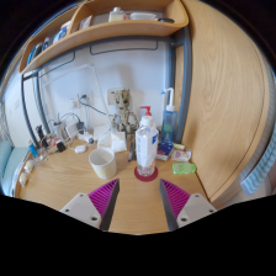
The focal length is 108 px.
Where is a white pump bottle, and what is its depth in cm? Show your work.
Location: (145, 144)
Edges: (136, 145), (157, 145)
Apparent span = 157 − 136 = 21 px
True span ≈ 5.9 cm
Depth = focal length × true span ÷ apparent span = 108 × 5.9 ÷ 21 = 30.3 cm
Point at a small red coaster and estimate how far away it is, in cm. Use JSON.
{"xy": [145, 179], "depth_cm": 34.8}
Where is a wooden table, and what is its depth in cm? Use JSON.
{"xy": [55, 185], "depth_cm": 29.6}
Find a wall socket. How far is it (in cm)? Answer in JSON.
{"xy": [111, 99], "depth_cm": 50.9}
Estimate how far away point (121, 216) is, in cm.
24.0
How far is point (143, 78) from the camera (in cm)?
50.7
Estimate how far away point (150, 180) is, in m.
0.34
